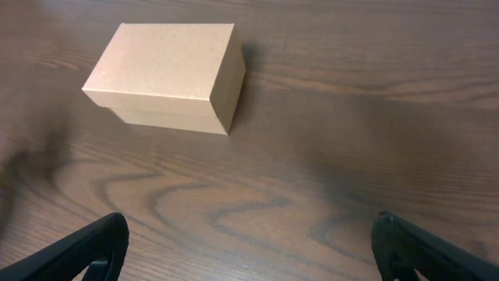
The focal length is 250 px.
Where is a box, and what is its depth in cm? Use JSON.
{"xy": [165, 79], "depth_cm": 33.0}
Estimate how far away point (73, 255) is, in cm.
6.8
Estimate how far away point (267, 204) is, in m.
0.34
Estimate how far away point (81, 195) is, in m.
0.39
